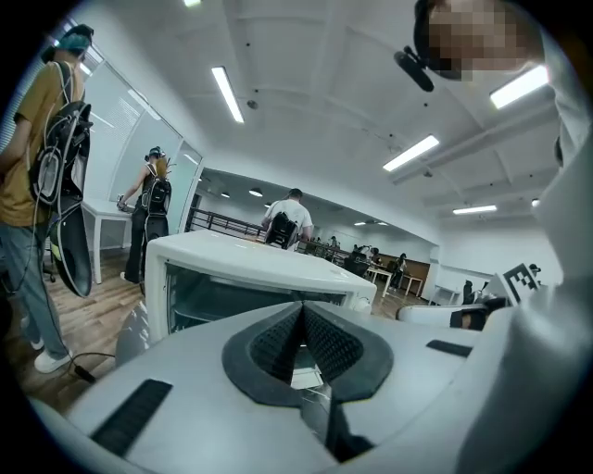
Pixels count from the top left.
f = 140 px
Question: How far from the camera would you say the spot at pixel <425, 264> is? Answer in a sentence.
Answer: Seen from the camera, the spot at pixel <425, 264> lies at a depth of 4.229 m.

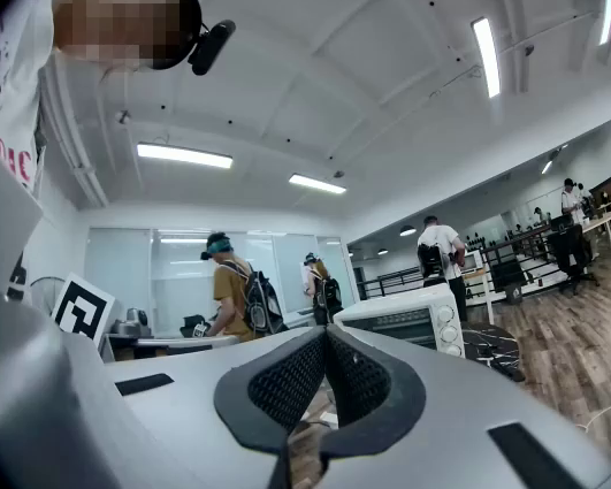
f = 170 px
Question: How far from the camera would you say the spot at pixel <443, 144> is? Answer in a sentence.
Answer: Seen from the camera, the spot at pixel <443, 144> lies at a depth of 2.395 m.

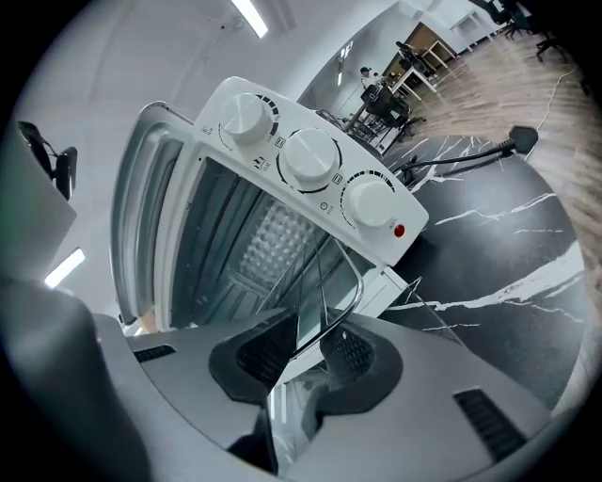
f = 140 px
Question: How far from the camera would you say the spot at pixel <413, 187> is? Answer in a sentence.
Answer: Seen from the camera, the spot at pixel <413, 187> lies at a depth of 0.204 m.

